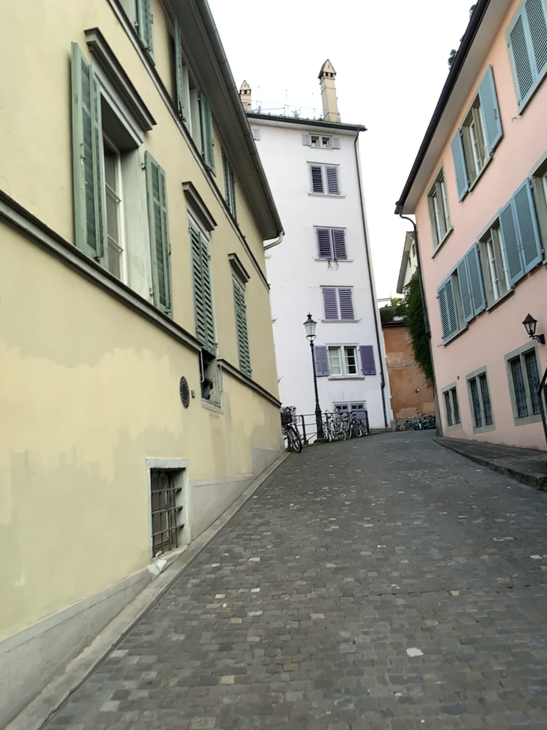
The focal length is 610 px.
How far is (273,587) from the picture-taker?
4621mm

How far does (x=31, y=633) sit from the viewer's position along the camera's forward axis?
3.15 m

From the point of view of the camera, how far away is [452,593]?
14.0ft

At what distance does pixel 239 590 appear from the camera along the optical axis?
461cm

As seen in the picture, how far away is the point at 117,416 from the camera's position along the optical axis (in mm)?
4656

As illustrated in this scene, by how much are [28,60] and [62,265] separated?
1.34 m

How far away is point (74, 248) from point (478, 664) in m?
3.59

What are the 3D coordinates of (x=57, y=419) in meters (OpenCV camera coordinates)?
(-1.31, 0.34, 3.67)

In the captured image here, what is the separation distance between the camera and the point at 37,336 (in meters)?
3.56

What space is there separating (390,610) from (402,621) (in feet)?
0.64

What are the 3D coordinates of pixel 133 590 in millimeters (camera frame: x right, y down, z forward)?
(-1046, 1689, 4527)

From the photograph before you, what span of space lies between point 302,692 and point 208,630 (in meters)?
0.99

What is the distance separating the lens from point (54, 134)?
13.7ft

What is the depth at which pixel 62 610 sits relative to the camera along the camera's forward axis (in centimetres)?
346

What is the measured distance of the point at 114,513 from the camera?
4430 millimetres

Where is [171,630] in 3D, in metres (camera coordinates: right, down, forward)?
(-0.66, 1.70, 3.89)

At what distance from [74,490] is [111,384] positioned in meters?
1.02
